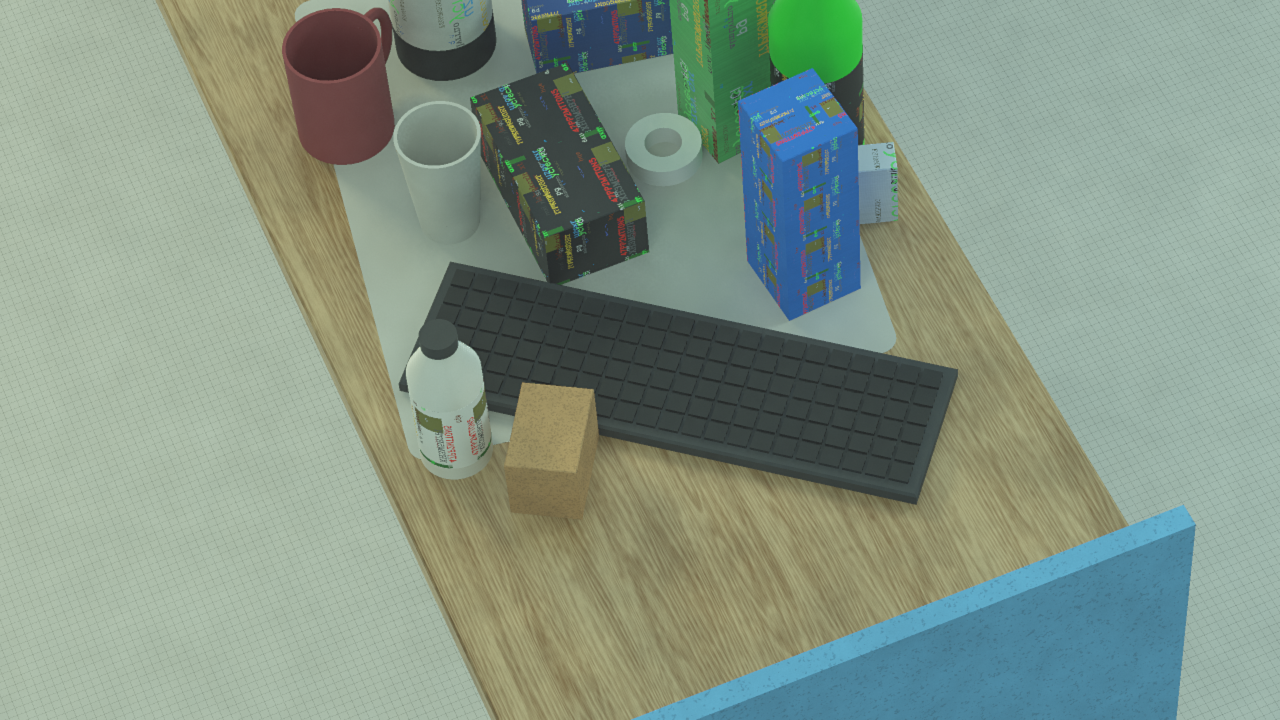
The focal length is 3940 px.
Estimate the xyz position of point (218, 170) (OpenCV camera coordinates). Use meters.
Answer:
(-0.472, -0.212, 4.417)

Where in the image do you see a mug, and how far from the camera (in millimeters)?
(340, 83), 3272 millimeters

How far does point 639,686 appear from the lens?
3.030 metres

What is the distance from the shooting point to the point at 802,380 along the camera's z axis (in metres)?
3.175

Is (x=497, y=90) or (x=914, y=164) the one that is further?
(x=914, y=164)

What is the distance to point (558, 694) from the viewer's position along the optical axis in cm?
302.9

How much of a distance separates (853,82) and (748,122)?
0.456ft

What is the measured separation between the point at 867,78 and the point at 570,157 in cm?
123.7

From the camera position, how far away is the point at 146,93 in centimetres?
449.1

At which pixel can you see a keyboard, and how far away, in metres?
[705, 382], 3.176 metres

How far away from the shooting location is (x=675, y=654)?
3.045 m

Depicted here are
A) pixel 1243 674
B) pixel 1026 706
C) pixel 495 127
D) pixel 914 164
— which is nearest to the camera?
pixel 1026 706

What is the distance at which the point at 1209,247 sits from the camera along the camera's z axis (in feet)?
14.018

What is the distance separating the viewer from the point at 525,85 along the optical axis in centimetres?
330.6

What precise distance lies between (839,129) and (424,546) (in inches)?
18.27

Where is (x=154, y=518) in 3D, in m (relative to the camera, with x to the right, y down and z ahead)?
(-0.510, 0.166, 4.139)

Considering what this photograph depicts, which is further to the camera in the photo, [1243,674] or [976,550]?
[1243,674]

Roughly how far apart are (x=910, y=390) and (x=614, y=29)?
440mm

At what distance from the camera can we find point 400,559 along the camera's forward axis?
4091 millimetres
